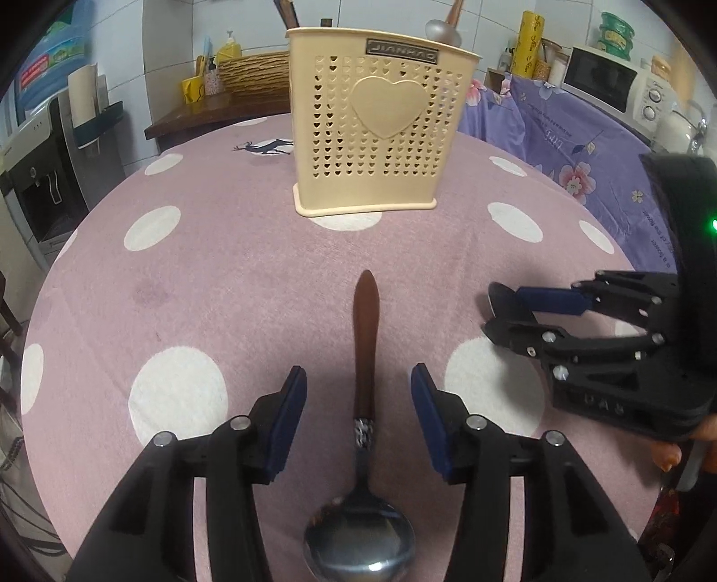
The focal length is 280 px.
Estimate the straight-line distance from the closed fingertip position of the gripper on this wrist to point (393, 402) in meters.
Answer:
0.02

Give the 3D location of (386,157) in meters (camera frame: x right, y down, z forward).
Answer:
(0.021, -0.112, 0.193)

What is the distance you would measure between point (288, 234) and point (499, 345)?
17.1 cm

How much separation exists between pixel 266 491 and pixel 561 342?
15.5cm

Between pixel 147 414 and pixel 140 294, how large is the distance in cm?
9.4

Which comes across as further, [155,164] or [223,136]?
[223,136]

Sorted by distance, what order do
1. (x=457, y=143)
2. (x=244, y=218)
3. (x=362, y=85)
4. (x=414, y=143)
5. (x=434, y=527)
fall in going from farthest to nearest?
(x=457, y=143) > (x=244, y=218) > (x=414, y=143) > (x=362, y=85) > (x=434, y=527)

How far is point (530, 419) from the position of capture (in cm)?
12.7

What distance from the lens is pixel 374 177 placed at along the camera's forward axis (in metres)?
0.21

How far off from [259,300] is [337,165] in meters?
0.12

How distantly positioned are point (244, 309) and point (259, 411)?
8.9cm

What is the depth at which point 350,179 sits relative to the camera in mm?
204

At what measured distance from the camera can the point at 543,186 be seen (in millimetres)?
349

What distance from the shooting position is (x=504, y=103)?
61.4cm

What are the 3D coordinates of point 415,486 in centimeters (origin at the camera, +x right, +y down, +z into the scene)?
(2.6, 8.7, 10.5)

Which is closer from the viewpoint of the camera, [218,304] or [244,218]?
[218,304]

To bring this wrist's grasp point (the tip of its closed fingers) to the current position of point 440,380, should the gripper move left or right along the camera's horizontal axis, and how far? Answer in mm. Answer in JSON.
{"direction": "right", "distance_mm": 45}

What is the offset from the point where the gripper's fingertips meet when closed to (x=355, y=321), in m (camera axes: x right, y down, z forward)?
(-0.002, -0.023, 0.030)

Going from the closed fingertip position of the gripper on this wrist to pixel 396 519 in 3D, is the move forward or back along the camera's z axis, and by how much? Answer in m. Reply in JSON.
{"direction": "back", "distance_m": 0.044}

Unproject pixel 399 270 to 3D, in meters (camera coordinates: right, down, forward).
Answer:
(0.028, -0.022, 0.190)

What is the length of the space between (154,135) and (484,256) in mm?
872

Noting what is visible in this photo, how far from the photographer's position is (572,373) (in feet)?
0.28

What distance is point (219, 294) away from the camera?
16.4cm

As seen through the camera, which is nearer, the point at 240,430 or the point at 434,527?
the point at 240,430

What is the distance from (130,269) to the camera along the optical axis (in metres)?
0.17

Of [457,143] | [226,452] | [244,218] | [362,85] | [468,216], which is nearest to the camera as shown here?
[226,452]

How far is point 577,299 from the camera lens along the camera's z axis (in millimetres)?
134
